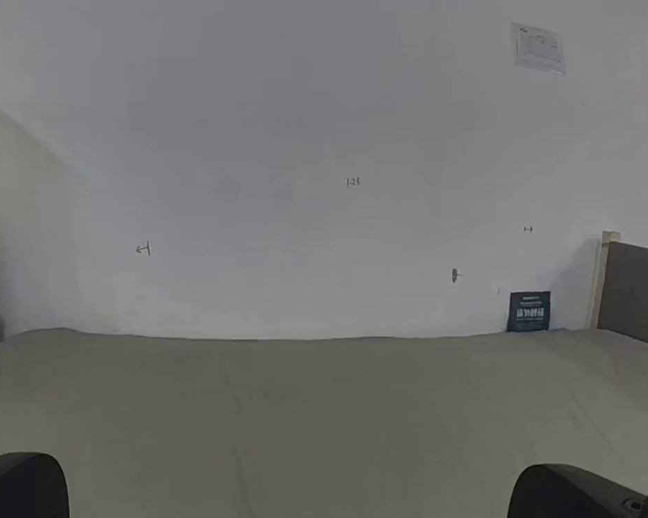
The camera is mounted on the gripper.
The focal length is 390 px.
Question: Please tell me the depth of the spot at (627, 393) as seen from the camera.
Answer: 71.4 centimeters

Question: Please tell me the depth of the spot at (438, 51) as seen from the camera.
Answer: 111.1 centimeters

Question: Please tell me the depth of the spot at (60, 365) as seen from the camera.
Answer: 82.6 centimeters

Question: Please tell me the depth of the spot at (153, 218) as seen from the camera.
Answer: 111.9 centimeters

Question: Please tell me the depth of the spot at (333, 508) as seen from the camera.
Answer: 46.0 centimeters

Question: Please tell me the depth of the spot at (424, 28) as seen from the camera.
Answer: 109.5 centimeters

